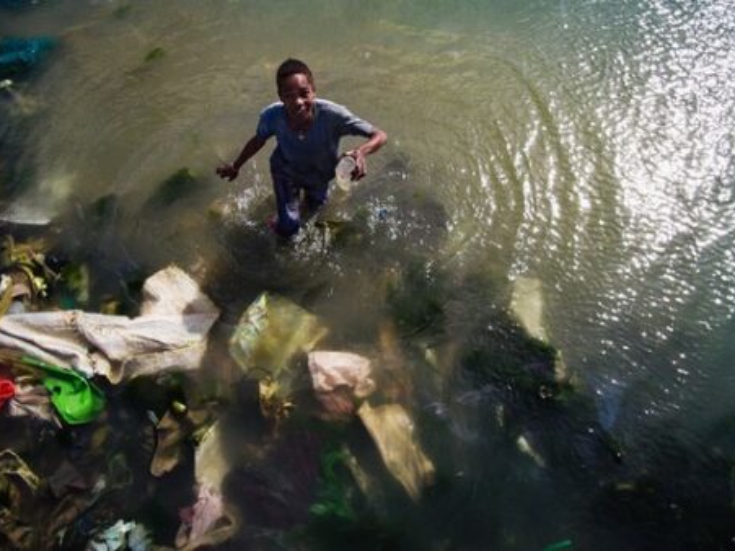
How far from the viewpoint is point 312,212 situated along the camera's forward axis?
4661 mm

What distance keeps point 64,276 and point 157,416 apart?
1.43 metres

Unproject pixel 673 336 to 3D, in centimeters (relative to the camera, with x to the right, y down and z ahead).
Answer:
(188, 37, 381)

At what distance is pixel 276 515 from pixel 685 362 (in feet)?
8.31

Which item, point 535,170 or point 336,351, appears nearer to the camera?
point 336,351

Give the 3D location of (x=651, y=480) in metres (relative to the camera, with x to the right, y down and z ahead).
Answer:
(1.51, 1.09, 3.31)

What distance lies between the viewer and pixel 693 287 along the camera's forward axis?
3.98 metres

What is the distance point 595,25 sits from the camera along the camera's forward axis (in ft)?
18.2

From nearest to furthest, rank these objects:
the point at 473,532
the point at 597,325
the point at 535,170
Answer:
the point at 473,532 < the point at 597,325 < the point at 535,170

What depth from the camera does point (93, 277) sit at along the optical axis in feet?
15.0

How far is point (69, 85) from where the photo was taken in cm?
598

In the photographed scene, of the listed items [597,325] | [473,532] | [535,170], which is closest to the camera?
[473,532]

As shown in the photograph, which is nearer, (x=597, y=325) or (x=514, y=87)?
(x=597, y=325)

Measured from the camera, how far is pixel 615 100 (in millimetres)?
4981

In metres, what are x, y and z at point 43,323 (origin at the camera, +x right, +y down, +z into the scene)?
(-2.05, 0.30, 4.00)

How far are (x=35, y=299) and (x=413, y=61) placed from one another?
143 inches

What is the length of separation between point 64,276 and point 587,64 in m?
4.47

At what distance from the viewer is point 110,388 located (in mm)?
3970

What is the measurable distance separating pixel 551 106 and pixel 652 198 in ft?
3.82

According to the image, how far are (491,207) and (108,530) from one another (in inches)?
125

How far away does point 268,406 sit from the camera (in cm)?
368

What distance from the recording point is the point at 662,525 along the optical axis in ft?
10.4

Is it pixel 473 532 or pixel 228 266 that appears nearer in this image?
pixel 473 532
